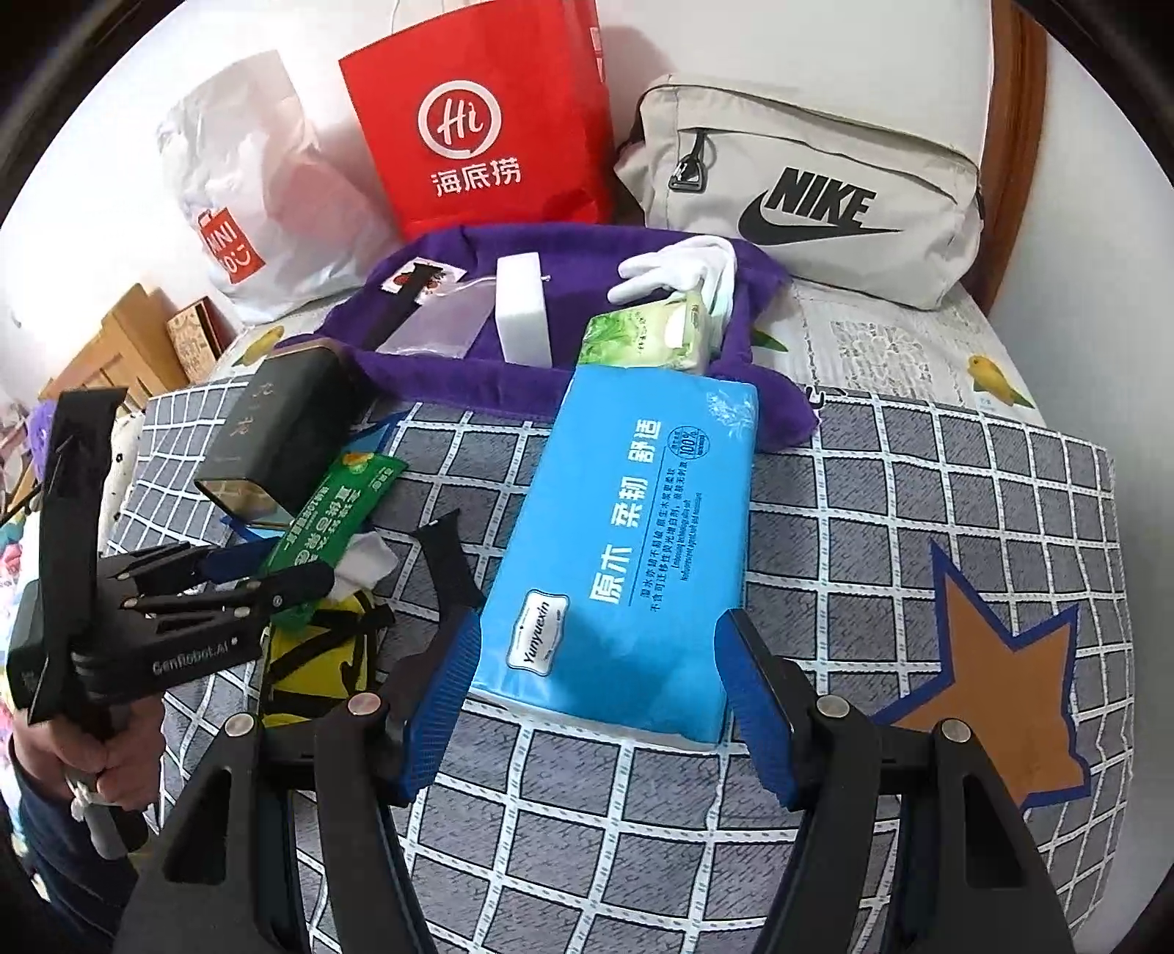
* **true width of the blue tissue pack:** 8.4cm
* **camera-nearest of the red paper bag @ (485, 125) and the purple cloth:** the purple cloth
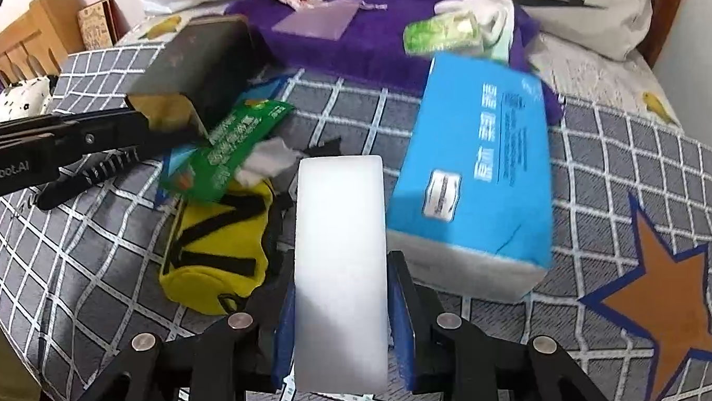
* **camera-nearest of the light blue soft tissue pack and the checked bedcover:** the light blue soft tissue pack
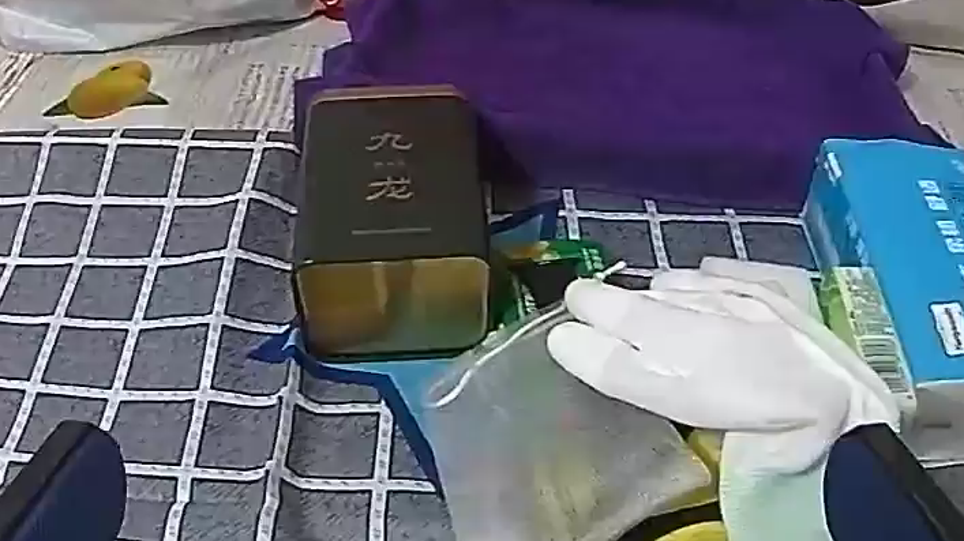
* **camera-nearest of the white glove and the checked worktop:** the white glove
